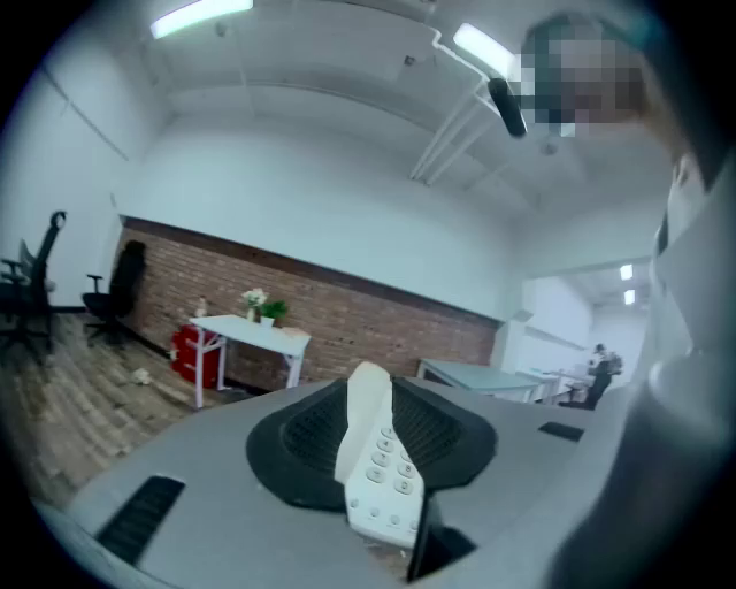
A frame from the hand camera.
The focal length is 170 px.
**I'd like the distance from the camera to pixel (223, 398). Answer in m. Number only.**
1.15

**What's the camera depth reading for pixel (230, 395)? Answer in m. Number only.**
1.24

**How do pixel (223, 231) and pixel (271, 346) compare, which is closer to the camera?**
pixel (271, 346)

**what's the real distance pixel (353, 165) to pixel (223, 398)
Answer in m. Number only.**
2.68

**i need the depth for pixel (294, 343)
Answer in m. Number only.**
1.22

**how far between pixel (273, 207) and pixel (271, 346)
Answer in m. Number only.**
1.29

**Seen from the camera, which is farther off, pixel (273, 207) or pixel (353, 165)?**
pixel (353, 165)

